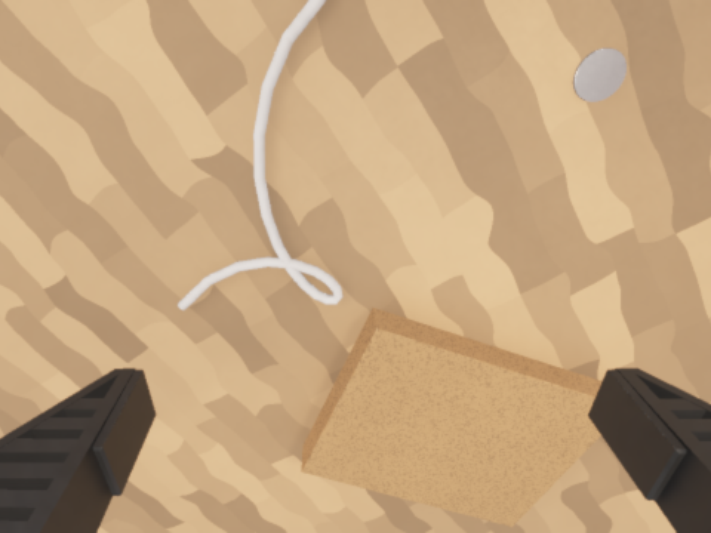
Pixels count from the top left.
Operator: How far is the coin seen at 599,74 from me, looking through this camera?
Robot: Estimated at 21.0 centimetres.
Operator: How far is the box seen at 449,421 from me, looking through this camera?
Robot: Estimated at 27.8 centimetres.
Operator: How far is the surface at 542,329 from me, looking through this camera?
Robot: Estimated at 27.9 centimetres.
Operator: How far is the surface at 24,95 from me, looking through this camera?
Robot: Estimated at 19.2 centimetres.
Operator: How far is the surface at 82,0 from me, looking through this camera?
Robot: Estimated at 17.7 centimetres.
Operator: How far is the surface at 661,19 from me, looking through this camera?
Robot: Estimated at 20.4 centimetres.
